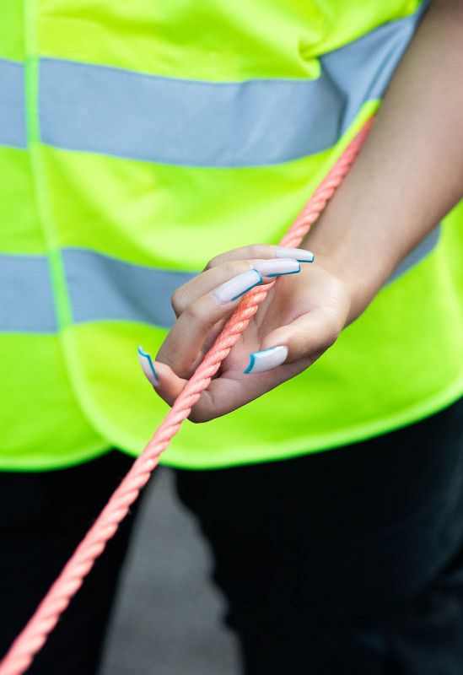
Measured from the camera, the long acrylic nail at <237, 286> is 57.9 cm away.
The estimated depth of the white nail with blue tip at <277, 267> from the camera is 58.9 cm.
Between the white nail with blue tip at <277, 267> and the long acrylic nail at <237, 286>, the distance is 2.3 cm.
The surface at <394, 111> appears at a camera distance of 66.9 cm.
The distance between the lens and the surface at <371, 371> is 73.5 cm.
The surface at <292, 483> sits 76.7 cm from the camera.
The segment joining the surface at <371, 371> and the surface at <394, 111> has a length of 15.6 cm.
